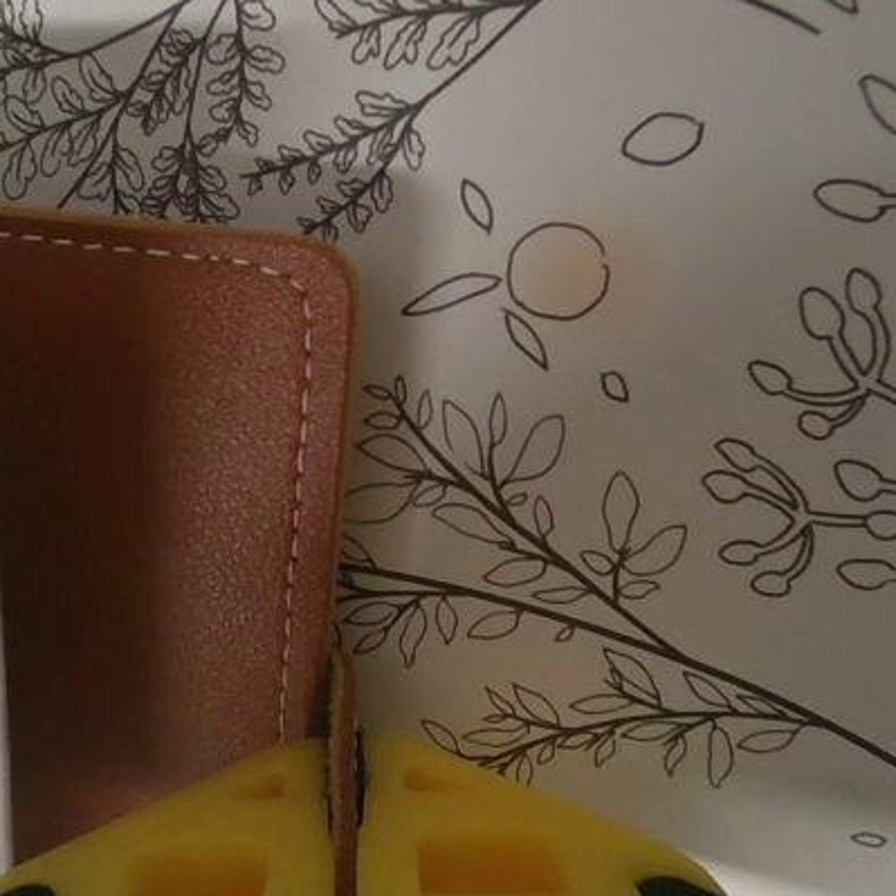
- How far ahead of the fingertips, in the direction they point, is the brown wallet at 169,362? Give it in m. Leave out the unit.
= 0.012
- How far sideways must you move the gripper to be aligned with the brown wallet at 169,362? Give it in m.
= left: 0.017
